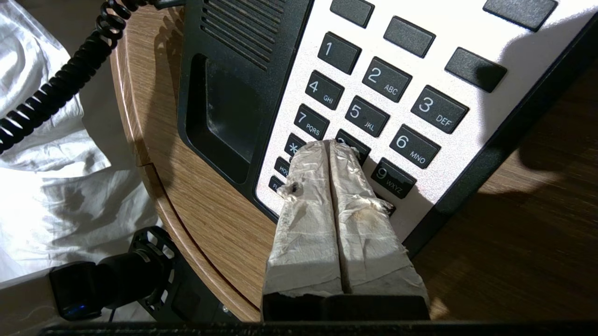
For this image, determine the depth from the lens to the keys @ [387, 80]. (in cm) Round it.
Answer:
That's 10 cm.
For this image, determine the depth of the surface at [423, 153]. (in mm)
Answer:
Looks like 101 mm.
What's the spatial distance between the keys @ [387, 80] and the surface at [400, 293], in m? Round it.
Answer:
The distance is about 0.07 m.
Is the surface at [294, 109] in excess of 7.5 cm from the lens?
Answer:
yes
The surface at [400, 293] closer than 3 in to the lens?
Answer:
yes
